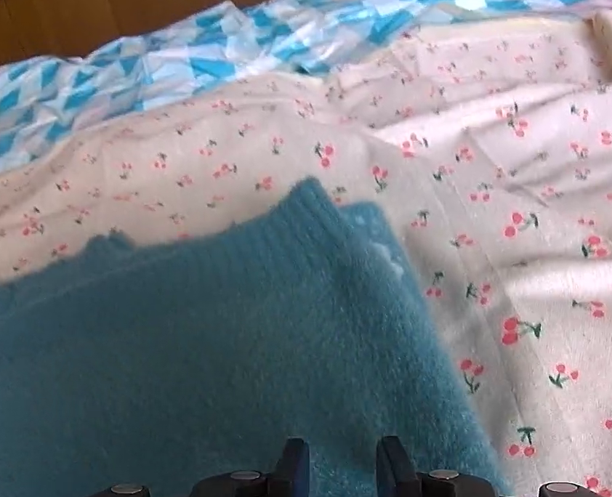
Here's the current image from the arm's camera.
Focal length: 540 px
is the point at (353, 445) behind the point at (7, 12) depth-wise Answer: No
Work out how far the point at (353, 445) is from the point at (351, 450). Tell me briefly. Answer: Approximately 0.2 cm.
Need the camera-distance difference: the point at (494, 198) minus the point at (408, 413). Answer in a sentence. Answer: The gap is 9.5 cm.
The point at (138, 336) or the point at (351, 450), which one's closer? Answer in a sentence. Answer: The closer one is the point at (351, 450).
